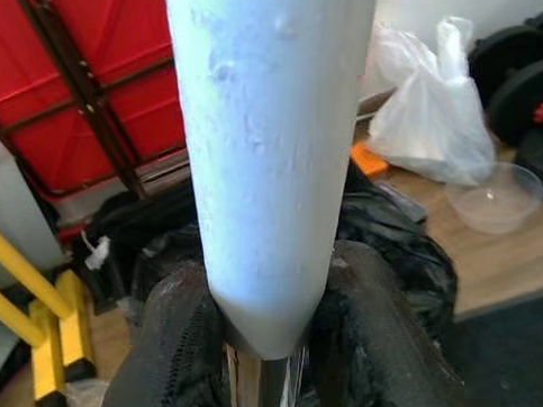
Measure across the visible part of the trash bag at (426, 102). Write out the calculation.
Actual size ≈ 30.4 cm
Endpoints: (419, 40), (435, 180)
Size in pixels = √((435 - 419)² + (180 - 40)²) = 141 px
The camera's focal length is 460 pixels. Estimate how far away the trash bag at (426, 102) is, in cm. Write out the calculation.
Distance = focal length · actual size / size in pixels = 460 · 30.4 / 141 = 99.2 cm
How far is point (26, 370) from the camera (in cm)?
101.5
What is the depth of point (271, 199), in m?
0.063
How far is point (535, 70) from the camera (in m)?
0.900
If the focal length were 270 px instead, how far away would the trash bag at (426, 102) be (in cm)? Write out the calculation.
Distance = focal length · actual size / size in pixels = 270 · 30.4 / 141 = 58.2 cm
